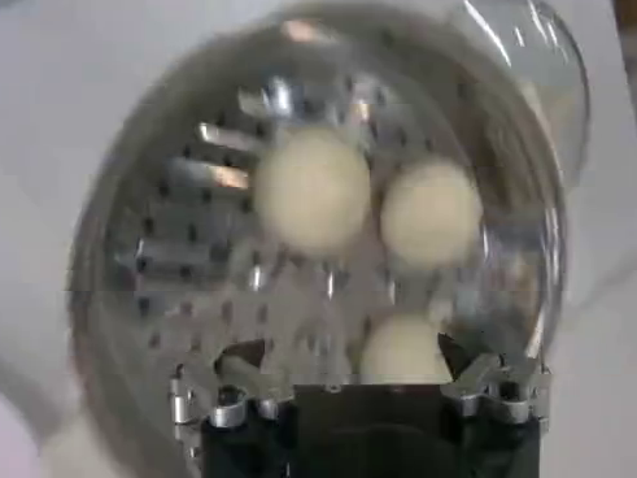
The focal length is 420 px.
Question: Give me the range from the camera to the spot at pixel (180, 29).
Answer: 38.2 cm

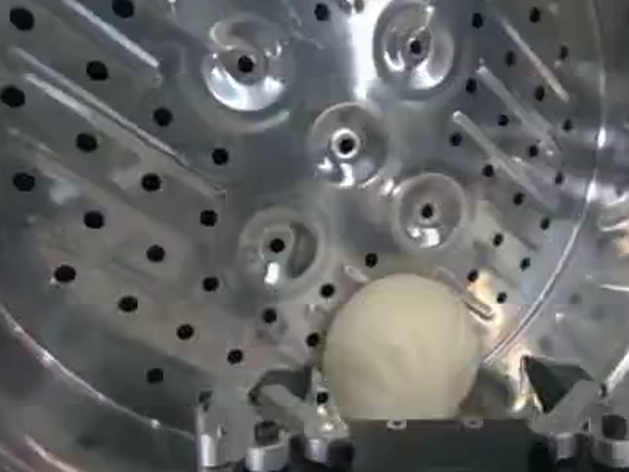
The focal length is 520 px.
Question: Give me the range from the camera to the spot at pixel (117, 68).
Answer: 19.2 cm

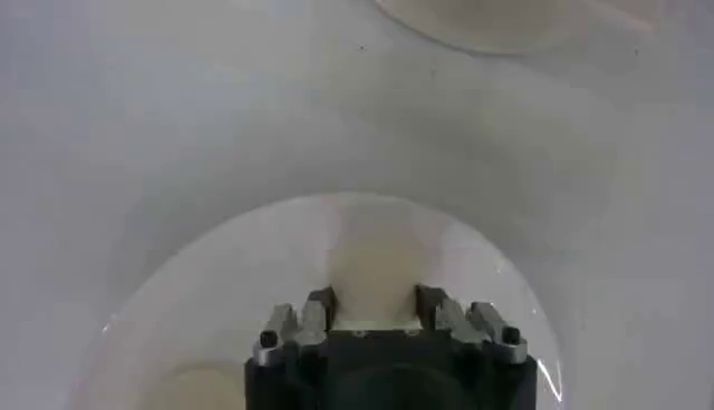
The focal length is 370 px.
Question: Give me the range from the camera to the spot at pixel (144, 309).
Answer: 19.7 cm

